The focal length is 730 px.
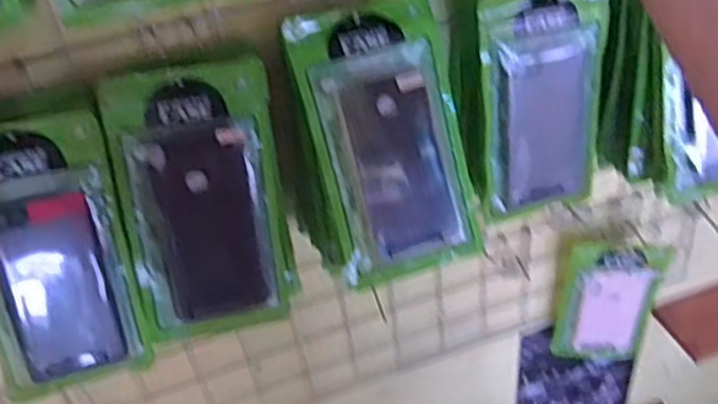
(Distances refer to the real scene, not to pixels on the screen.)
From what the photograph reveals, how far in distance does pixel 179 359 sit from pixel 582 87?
19.28 inches

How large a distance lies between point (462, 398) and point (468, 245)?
1.704 ft

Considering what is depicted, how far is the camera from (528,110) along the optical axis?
61.7cm

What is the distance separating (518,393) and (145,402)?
527 mm

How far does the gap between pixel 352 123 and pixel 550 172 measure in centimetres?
21.1

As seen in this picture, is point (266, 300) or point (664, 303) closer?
point (266, 300)

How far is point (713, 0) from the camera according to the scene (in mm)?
263

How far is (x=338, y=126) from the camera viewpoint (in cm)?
54.0

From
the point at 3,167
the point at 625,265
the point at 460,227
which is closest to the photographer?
the point at 3,167

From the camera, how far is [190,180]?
1.778ft

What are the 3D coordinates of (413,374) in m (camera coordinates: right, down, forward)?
(0.071, 0.223, 0.944)

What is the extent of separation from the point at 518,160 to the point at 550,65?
0.288 feet

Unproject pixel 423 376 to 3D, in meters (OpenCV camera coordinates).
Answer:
(0.085, 0.231, 0.962)

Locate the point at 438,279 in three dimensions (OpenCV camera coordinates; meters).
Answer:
(0.091, 0.090, 0.839)

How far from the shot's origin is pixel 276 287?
592 mm

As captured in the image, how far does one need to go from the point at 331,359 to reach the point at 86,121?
1.480 feet

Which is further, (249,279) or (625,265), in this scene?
(625,265)

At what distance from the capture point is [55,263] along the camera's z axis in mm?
532

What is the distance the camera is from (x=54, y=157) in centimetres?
50.9

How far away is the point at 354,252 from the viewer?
1.827ft

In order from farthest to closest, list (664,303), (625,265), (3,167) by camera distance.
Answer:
(664,303), (625,265), (3,167)

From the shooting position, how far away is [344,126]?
54.1 centimetres

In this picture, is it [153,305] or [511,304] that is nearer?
[153,305]
